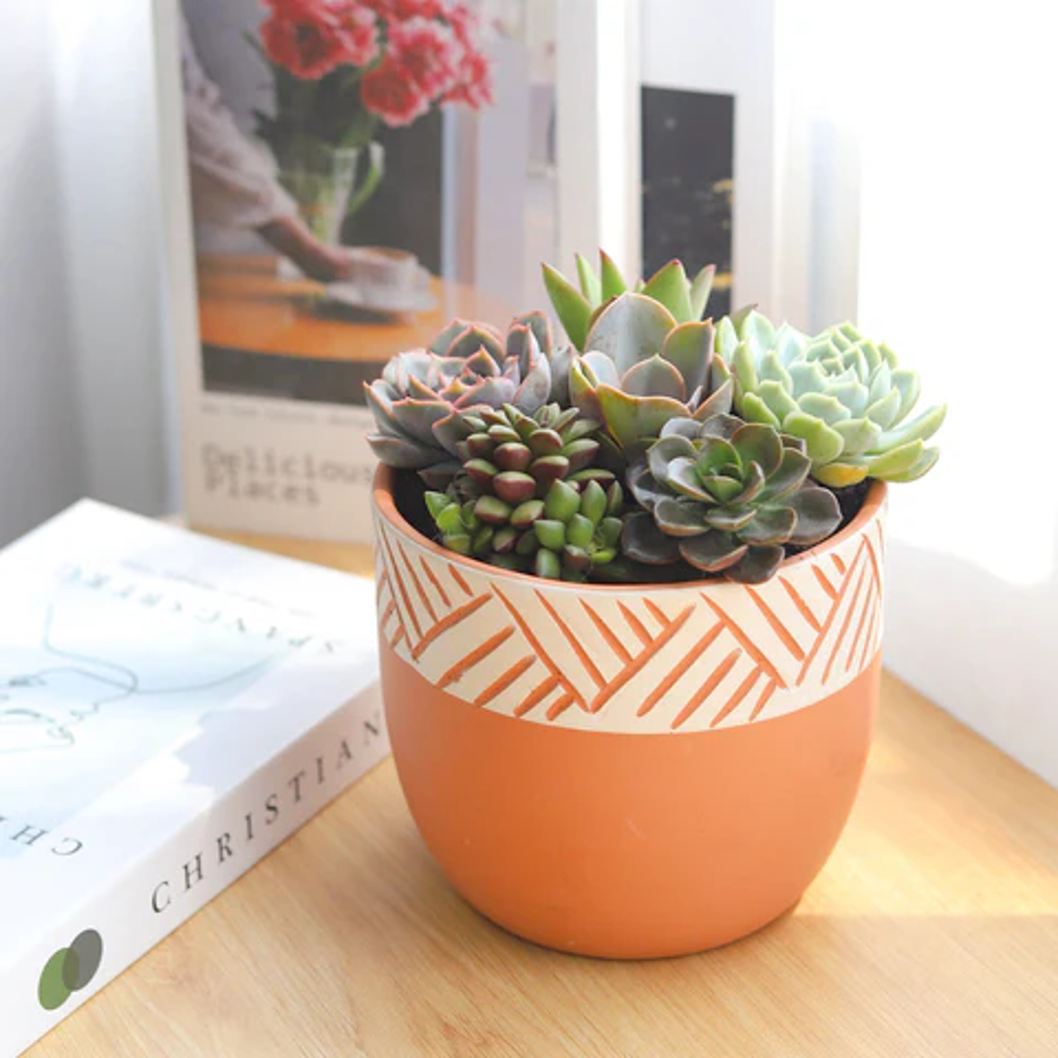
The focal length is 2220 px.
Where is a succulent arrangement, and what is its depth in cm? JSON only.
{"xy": [649, 430], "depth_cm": 64.2}
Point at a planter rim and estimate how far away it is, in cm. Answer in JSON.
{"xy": [461, 560], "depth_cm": 62.9}
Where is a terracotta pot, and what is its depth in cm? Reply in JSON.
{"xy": [631, 737], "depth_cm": 62.7}
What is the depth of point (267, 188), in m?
0.899
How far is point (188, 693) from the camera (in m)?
0.774
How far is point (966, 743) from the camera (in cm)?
80.5
